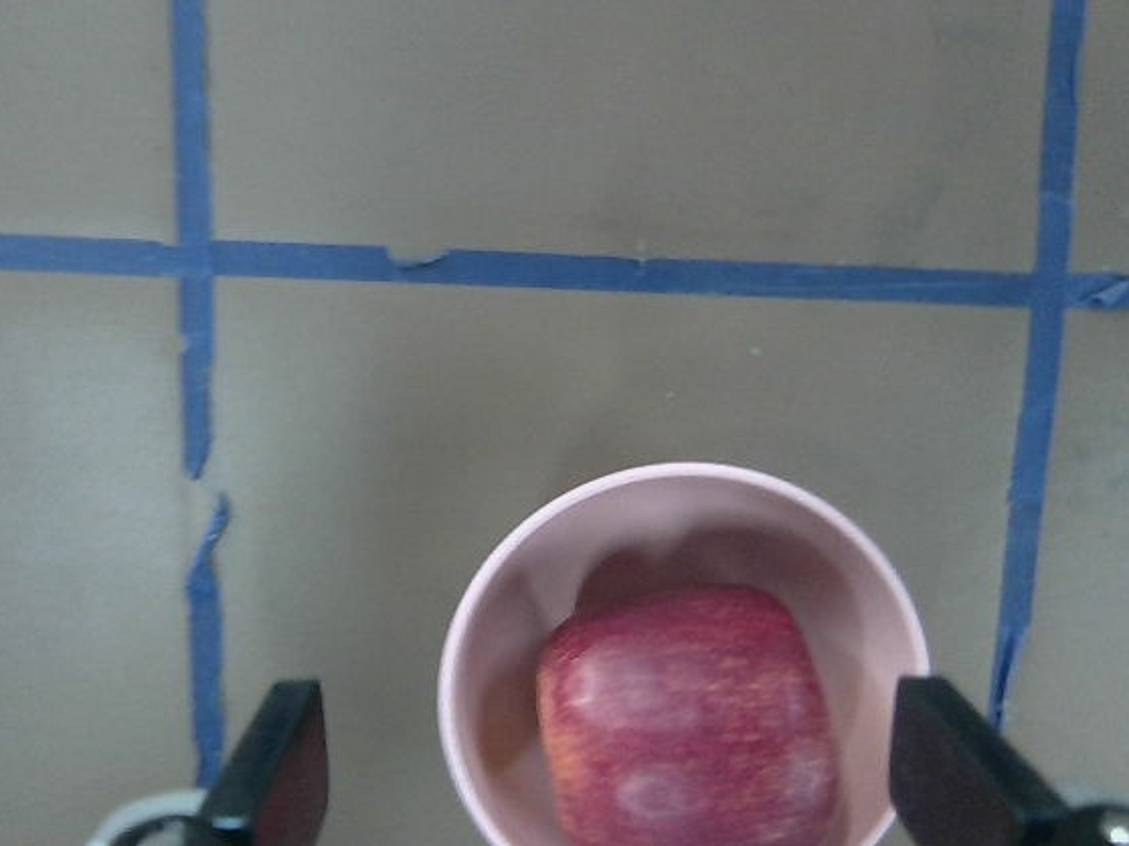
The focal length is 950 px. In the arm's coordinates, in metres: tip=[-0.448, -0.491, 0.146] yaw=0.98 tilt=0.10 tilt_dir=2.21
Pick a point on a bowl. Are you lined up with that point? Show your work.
Bowl: pixel (674, 525)
Spot straight below the gripper: (573, 574)
Error right in the image ≈ 0.027 m
Error up in the image ≈ 0.015 m
Image right, in the arm's axes = (cos(yaw), sin(yaw)) = (cos(0.98), sin(0.98)) = (0.557, 0.830)
Image up, in the arm's axes = (-sin(yaw), cos(yaw)) = (-0.830, 0.557)
Move = error right × image right + error up × image up = 0.027 × (0.557, 0.830) + 0.015 × (-0.830, 0.557) = (0.003, 0.031) m
Goal = tip + move = (-0.448, -0.491) + (0.003, 0.031) = (-0.445, -0.460) m
Distance to move = √(0.003² + 0.031²) = 0.031 m
Lined up (within 0.02 m)? 0.031 ≥ 0.02, so no
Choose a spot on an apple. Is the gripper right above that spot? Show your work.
Apple: pixel (688, 743)
Spot straight below the gripper: (573, 574)
Error right in the image ≈ 0.022 m
Error up in the image ≈ -0.026 m
Image right, in the arm's axes = (cos(yaw), sin(yaw)) = (cos(0.98), sin(0.98)) = (0.557, 0.830)
Image up, in the arm's axes = (-sin(yaw), cos(yaw)) = (-0.830, 0.557)
Move = error right × image right + error up × image up = 0.022 × (0.557, 0.830) + (-0.026) × (-0.830, 0.557) = (0.034, 0.004) m
Goal = tip + move = (-0.448, -0.491) + (0.034, 0.004) = (-0.414, -0.487) m
Distance to move = √(0.034² + 0.004²) = 0.034 m
Lined up (within 0.02 m)? 0.034 ≥ 0.02, so no
